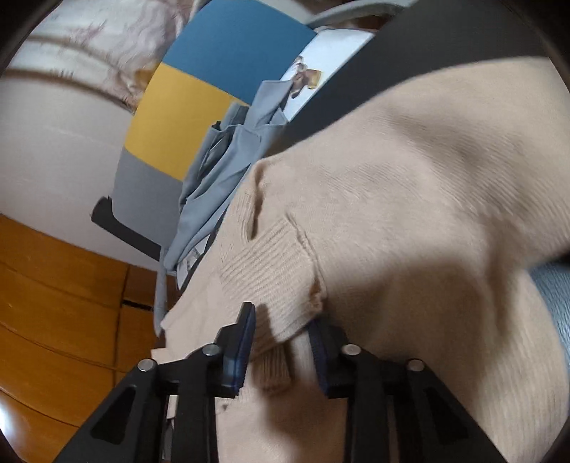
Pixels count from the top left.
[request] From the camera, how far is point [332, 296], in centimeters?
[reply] around 11.3 centimeters
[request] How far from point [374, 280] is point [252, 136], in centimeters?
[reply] around 52.9 centimeters
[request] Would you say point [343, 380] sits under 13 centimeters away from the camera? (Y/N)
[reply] Y
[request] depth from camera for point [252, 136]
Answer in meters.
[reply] around 0.513 meters
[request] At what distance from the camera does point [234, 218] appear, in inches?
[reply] around 7.7 inches
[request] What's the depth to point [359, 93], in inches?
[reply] around 6.5 inches
